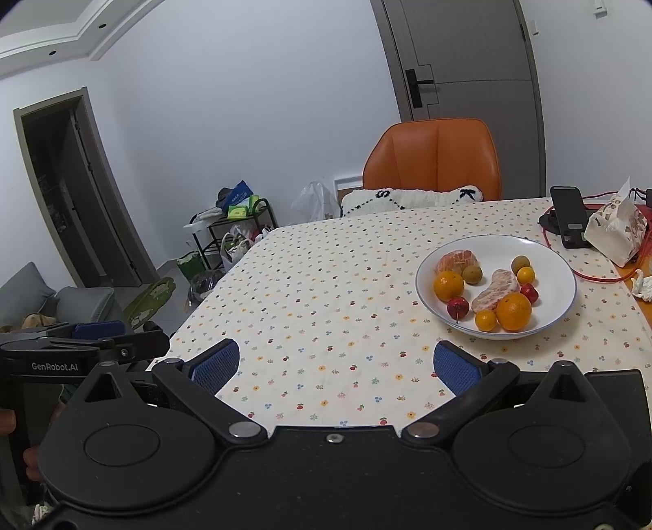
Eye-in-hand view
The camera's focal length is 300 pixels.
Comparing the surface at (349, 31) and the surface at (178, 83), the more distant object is the surface at (178, 83).
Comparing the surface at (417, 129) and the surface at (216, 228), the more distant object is the surface at (216, 228).
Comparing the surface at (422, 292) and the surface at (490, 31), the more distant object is the surface at (490, 31).
